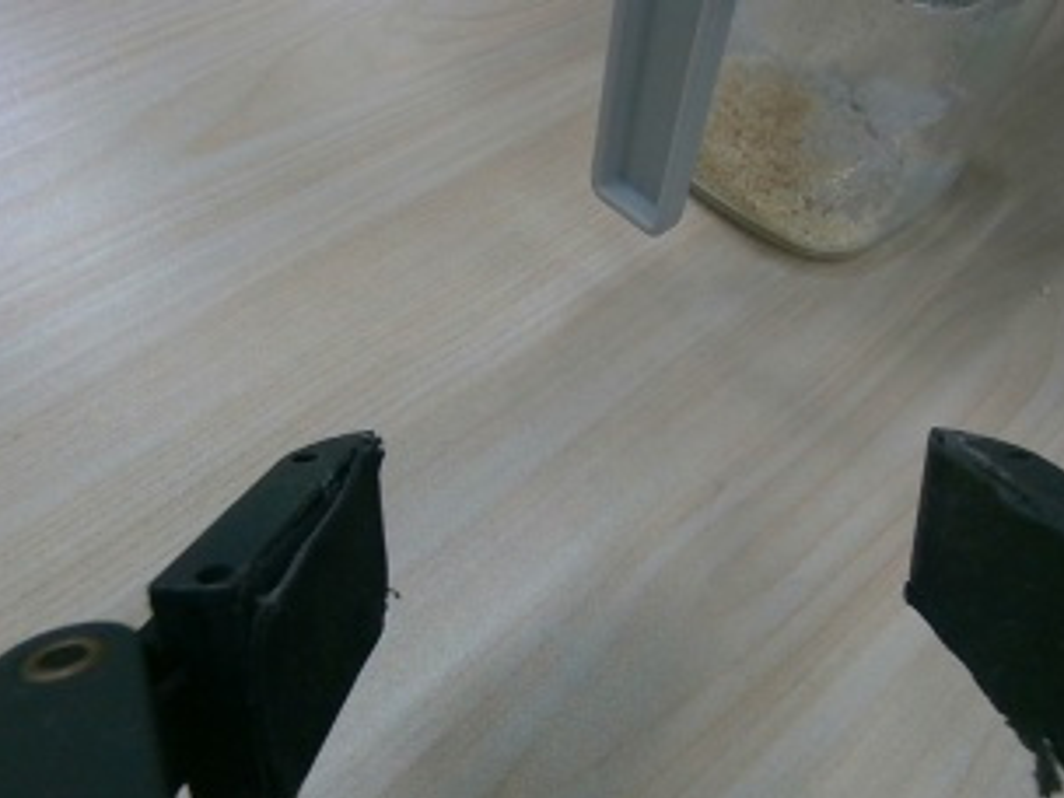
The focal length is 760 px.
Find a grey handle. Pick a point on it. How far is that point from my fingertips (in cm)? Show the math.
Where the fingertips would meet: at (656, 470), depth ~ 11.4 cm
Grey handle: at (666, 47), depth ~ 13.9 cm
Ahead = object depth - fingertip depth = 13.9 - 11.4 = 2.5 cm
Right of the fingertips ~ 0.4 cm
Down from the fingertips ~ -7.6 cm
Distance = sqrt(ahead**2 + right**2 + down**2) = sqrt(2.5**2 + 0.4**2 + (-7.6)**2) = 8.0 cm
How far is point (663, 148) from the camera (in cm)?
15.1
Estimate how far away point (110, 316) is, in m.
0.173
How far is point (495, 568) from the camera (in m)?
0.145
